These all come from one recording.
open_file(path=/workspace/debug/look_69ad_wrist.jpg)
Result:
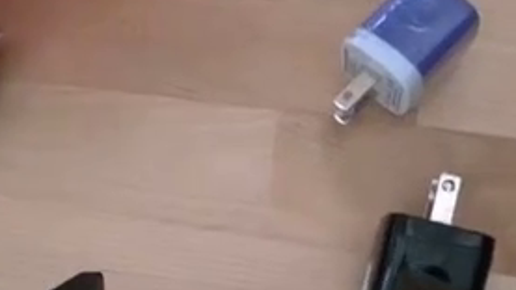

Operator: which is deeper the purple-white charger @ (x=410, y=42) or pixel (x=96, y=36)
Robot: pixel (x=96, y=36)
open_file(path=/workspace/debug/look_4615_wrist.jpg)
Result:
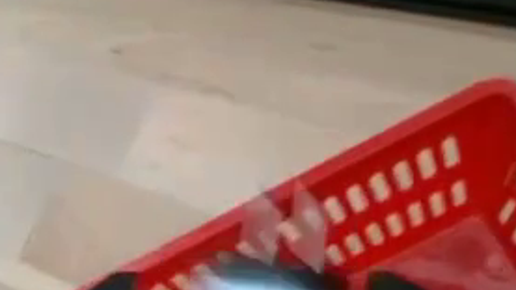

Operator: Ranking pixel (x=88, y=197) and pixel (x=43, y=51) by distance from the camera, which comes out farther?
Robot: pixel (x=43, y=51)
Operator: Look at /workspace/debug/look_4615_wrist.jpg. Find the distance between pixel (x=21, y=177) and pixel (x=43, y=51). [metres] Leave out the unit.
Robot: 0.067
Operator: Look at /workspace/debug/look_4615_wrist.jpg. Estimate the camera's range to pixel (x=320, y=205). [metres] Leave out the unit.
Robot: 0.171
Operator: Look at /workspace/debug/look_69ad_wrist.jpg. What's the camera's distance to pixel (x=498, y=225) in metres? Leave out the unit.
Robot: 0.208
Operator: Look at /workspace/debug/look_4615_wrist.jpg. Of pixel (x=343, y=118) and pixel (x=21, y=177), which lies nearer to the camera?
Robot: pixel (x=343, y=118)
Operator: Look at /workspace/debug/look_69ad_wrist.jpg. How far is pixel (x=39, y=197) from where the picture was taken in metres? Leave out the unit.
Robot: 0.223
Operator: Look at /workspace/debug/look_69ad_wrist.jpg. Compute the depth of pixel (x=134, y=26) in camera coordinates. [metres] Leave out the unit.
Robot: 0.238
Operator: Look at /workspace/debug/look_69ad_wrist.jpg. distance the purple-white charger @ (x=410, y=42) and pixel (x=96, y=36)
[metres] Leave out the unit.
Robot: 0.119
